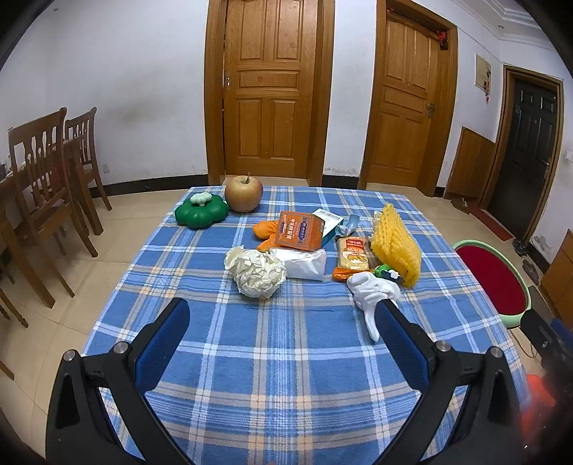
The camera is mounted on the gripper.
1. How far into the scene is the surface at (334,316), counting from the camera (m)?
0.223
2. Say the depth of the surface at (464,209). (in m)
1.820
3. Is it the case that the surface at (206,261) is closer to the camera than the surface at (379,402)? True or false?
False.
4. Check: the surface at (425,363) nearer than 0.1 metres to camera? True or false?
True.
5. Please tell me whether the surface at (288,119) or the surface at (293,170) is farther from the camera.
surface at (293,170)
